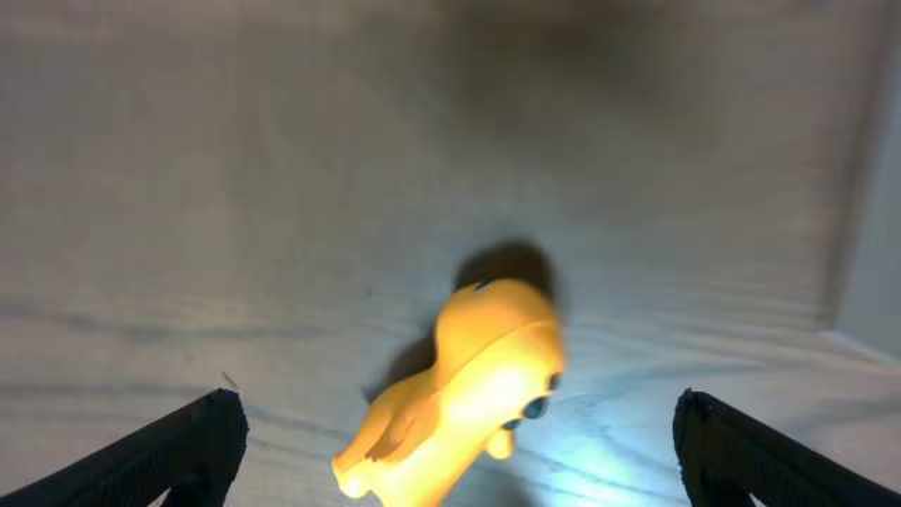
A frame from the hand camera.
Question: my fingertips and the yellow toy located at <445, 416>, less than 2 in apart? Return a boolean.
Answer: False

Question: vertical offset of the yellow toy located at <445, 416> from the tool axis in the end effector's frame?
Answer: Down 3.3 in

